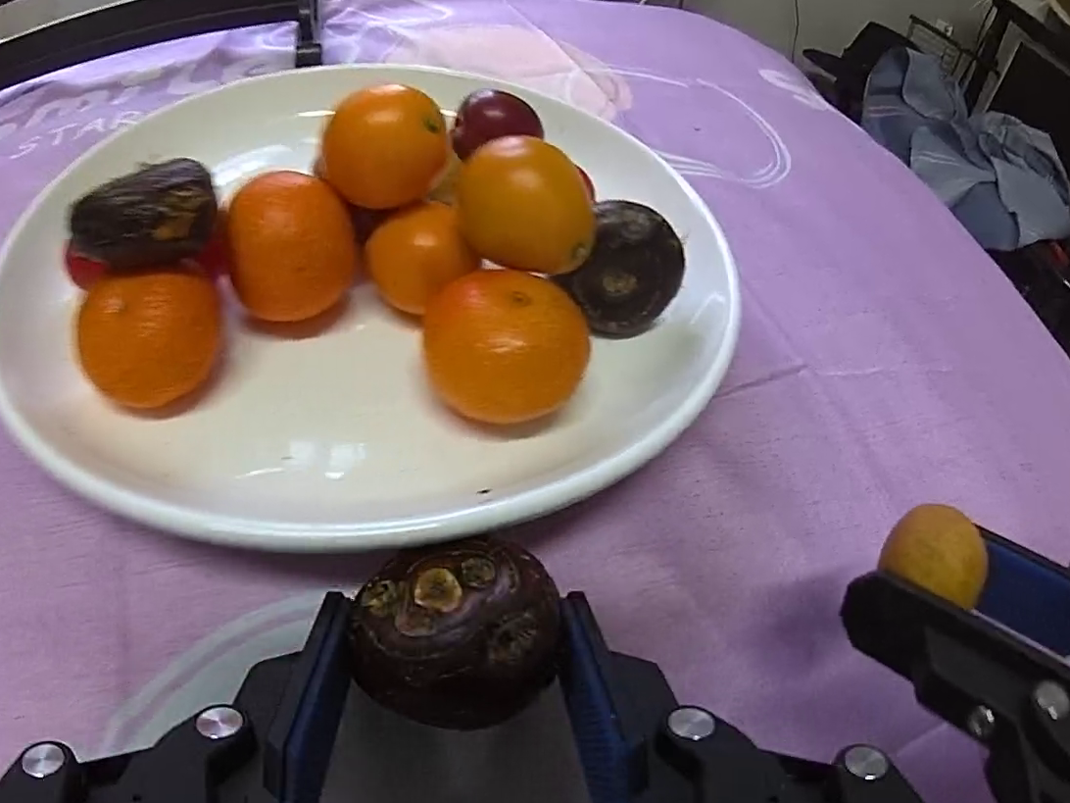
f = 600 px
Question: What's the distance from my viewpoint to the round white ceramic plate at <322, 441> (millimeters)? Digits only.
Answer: 158

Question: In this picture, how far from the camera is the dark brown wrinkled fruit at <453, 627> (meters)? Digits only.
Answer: 0.104

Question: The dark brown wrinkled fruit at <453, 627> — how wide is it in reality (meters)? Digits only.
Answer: 0.039

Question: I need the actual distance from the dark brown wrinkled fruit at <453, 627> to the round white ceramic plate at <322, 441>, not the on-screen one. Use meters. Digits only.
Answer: 0.073

